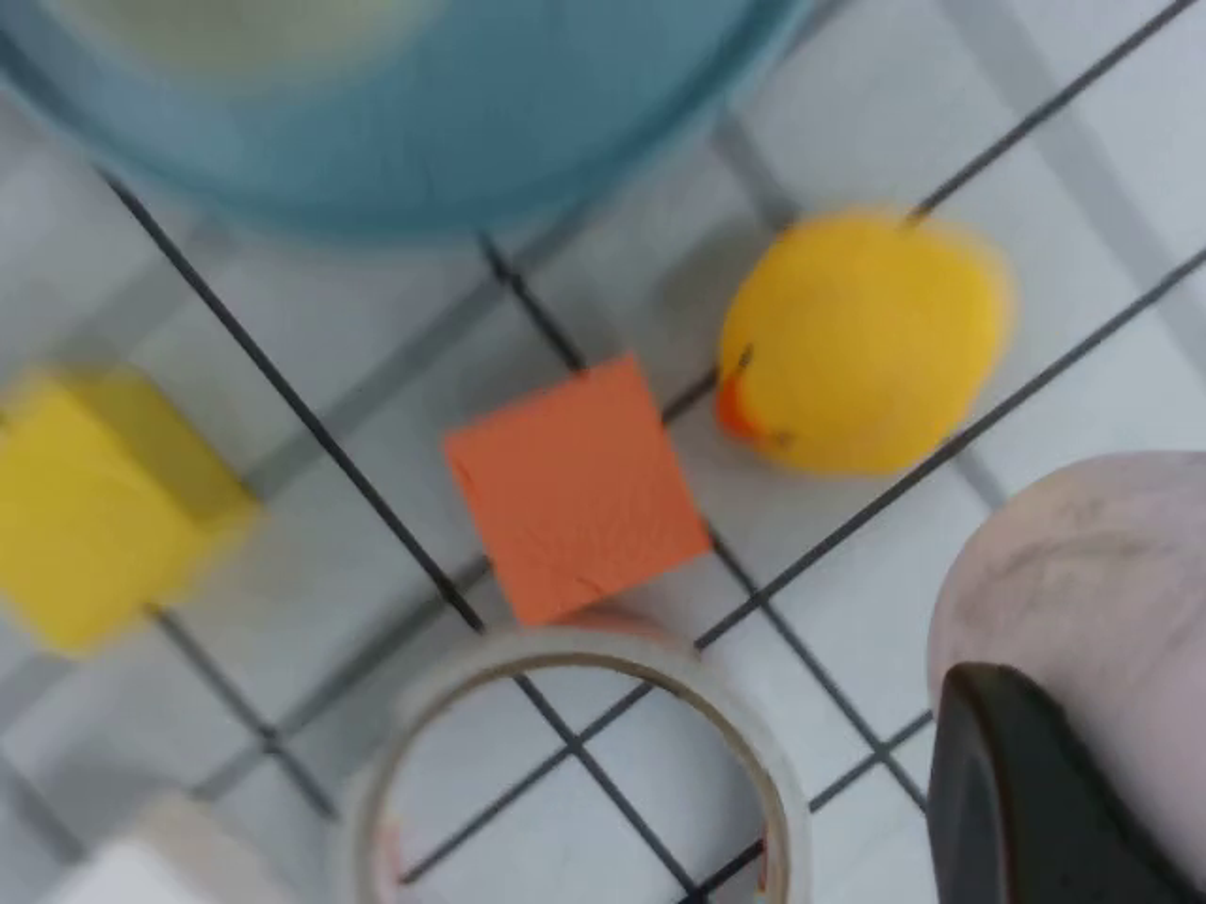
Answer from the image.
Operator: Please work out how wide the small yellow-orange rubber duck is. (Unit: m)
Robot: 0.048 m
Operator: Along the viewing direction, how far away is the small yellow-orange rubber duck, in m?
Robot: 0.203 m
